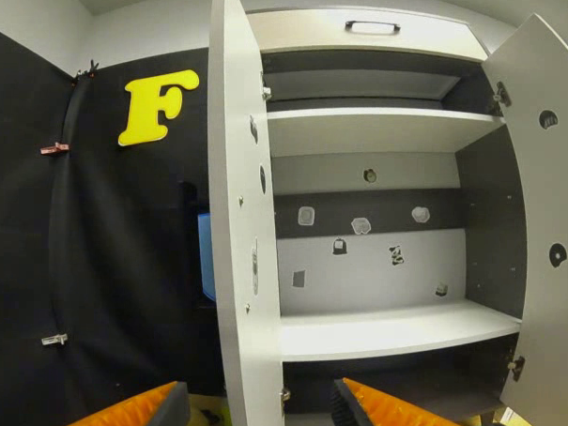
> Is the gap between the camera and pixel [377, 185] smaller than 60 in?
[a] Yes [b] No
a
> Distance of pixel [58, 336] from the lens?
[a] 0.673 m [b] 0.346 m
a
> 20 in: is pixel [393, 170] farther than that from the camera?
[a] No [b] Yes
b
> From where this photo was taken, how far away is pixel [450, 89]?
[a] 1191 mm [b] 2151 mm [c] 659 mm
c
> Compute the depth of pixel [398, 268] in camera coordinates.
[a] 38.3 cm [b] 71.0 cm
b
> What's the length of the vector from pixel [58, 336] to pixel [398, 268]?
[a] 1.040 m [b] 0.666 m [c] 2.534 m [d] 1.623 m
a
